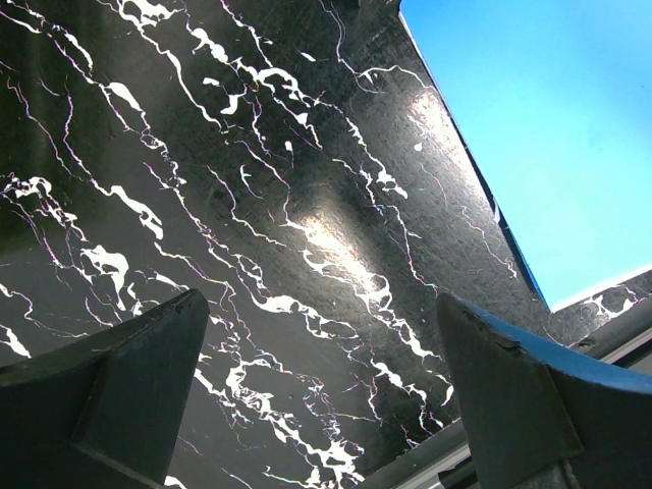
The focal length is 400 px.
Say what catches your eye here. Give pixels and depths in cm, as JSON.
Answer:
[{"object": "blue folder", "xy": [550, 122], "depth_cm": 25.6}]

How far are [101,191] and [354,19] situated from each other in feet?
0.726

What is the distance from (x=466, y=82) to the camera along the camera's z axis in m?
0.256

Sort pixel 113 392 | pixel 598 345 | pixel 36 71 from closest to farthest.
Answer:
pixel 113 392
pixel 36 71
pixel 598 345

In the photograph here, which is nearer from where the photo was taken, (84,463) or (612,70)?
(84,463)

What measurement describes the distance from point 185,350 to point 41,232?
26.6 cm

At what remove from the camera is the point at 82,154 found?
29.4 cm

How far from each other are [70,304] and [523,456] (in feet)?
1.167

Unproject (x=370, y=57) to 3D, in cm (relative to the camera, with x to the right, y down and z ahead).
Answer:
(2.8, -12.6, 26.0)

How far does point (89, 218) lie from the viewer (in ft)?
1.009

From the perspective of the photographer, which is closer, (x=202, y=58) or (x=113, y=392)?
(x=113, y=392)

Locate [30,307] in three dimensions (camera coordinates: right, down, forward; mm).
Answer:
(-253, 50, 334)

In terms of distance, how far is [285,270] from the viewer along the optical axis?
1.007 ft

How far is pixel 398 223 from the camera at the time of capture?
29.0cm

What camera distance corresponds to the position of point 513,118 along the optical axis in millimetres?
258

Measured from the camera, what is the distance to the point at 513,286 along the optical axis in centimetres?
29.6

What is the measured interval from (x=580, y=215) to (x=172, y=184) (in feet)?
0.946

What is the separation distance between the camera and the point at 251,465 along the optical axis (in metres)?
0.363
